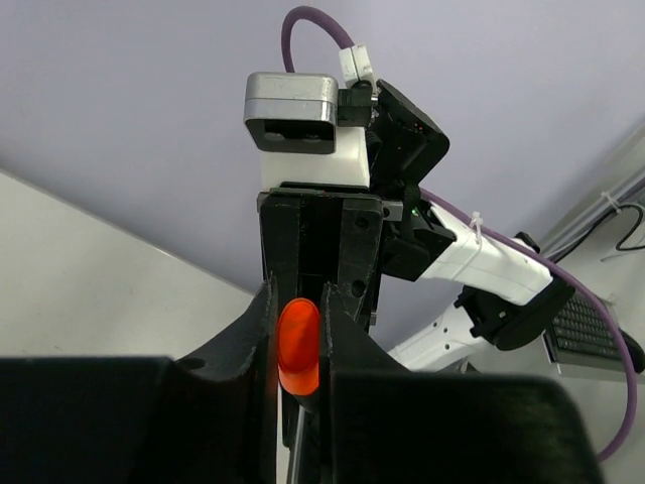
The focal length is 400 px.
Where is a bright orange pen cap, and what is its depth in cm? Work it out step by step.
Pixel: (298, 348)
Edge pixels: (298, 297), (298, 396)
Span in the image = 396 − 297 = 99 px
True span ≈ 3.2 cm
Depth = focal length × true span / span in the image = 400 × 3.2 / 99 = 12.9 cm
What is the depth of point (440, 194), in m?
0.746
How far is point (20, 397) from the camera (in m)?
0.033
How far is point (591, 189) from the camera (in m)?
0.728
